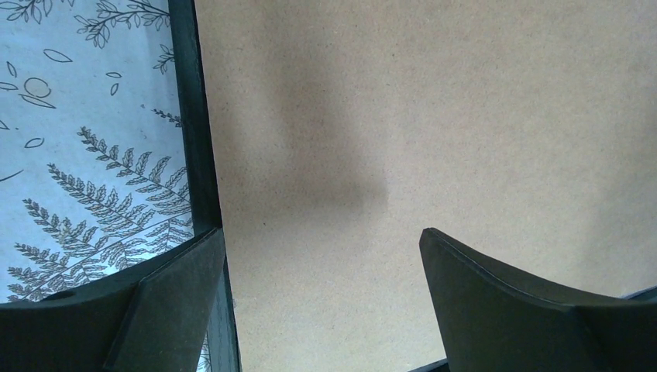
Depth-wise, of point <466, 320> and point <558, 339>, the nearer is point <558, 339>.
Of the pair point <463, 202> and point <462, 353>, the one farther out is point <463, 202>.
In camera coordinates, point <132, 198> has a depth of 15.1 cm.
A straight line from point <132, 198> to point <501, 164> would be 21.0 cm long.
